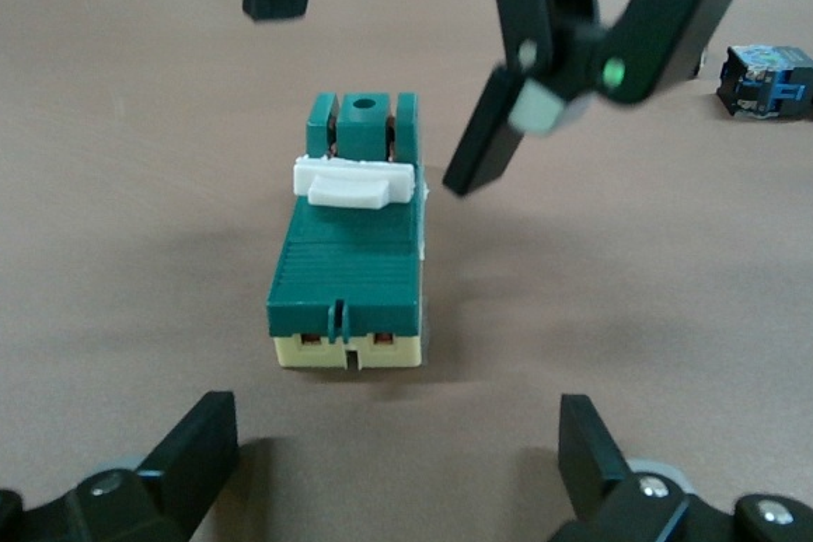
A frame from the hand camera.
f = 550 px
<question>The load switch at [353, 258] left of the gripper?
A) Yes B) No</question>
<answer>A</answer>
<question>From the gripper's perspective, how far above or below its aim is the load switch at [353, 258]?
A) 5.1 cm down B) 5.1 cm up</question>
<answer>B</answer>
